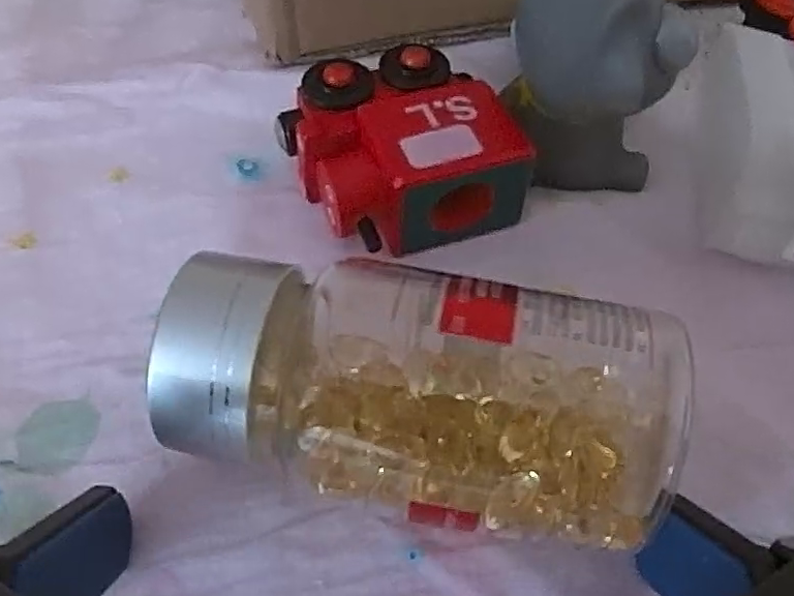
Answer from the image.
Prompt: Tell me how far it is between the grey elephant toy at pixel (601,40) and the red toy train at pixel (411,157). Measure in cm.
Response: 5.0 centimetres

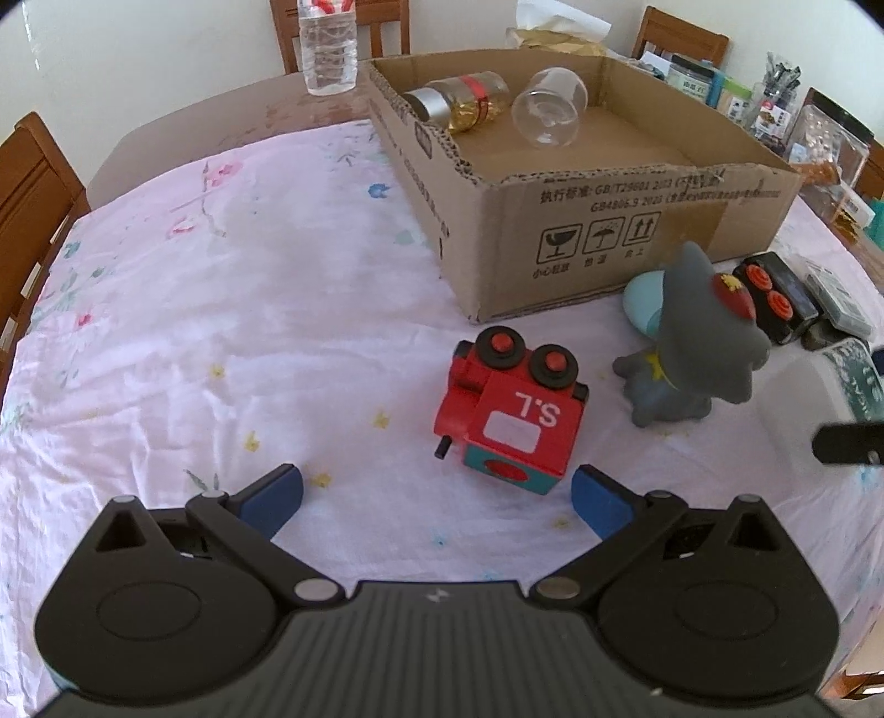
Prompt: Tell me how far it is between the red blocky toy truck at pixel (514,402) and the cardboard box at pixel (529,230). Measure in cm.
Response: 6.6 centimetres

